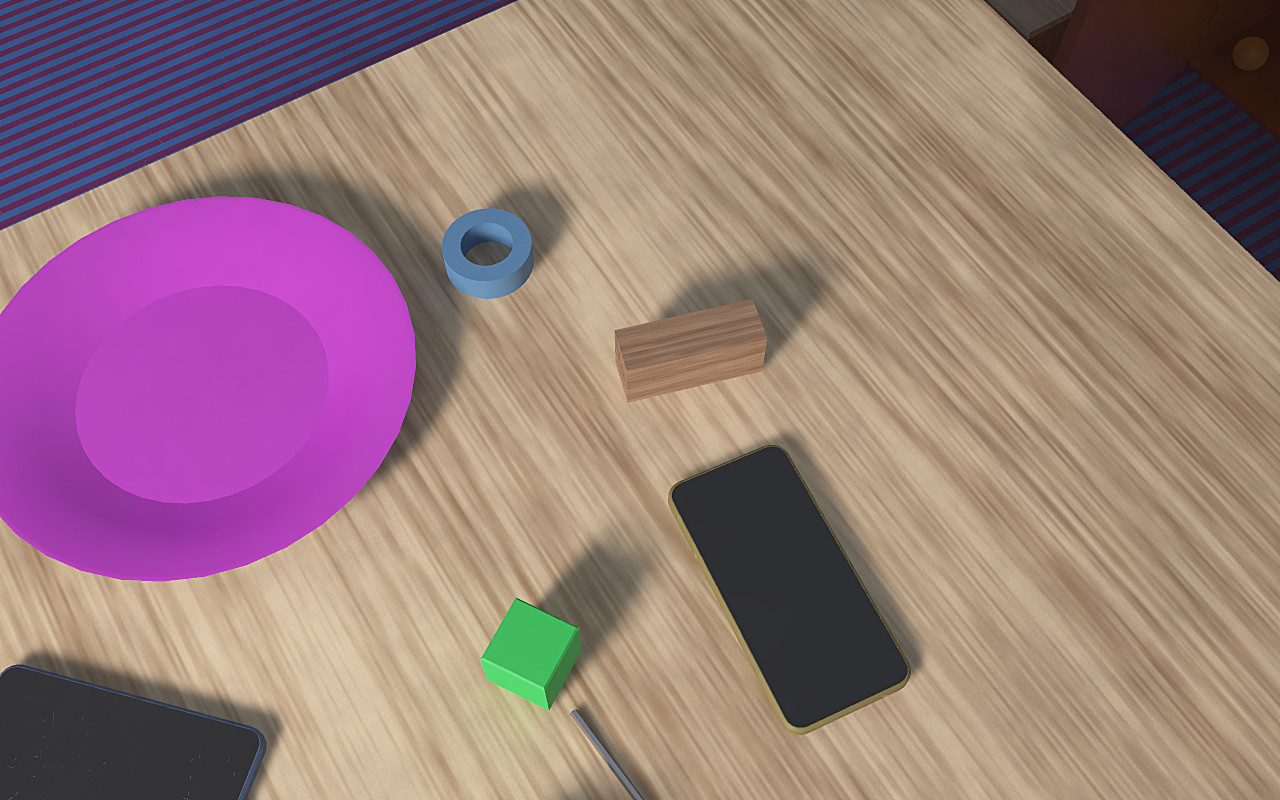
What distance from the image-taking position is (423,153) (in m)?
0.858

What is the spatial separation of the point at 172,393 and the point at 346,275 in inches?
4.80

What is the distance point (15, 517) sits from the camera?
70.8cm

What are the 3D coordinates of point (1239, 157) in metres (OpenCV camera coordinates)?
(0.758, -0.307, 1.664)

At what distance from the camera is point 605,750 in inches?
26.13

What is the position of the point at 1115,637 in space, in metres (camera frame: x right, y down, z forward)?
(0.252, 0.126, 0.696)

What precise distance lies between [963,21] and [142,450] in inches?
23.97

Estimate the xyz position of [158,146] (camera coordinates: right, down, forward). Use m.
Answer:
(-0.613, -0.323, 1.675)

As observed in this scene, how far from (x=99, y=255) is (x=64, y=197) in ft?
3.083

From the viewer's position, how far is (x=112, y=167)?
165.9 centimetres

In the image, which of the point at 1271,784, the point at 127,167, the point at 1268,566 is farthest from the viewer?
the point at 127,167

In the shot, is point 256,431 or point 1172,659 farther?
point 256,431

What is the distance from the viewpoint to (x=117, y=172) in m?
1.655

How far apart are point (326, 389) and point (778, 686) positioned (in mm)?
310

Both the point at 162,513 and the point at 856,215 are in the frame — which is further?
the point at 856,215

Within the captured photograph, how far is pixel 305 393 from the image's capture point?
0.765 meters

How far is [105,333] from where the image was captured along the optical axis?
785 mm

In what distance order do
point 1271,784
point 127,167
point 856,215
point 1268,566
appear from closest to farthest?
point 1271,784, point 1268,566, point 856,215, point 127,167

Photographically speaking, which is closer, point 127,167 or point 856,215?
point 856,215

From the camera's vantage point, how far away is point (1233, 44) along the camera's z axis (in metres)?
1.747

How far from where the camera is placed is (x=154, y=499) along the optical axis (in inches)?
28.82

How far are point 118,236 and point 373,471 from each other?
235 millimetres

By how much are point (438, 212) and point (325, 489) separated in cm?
20.7
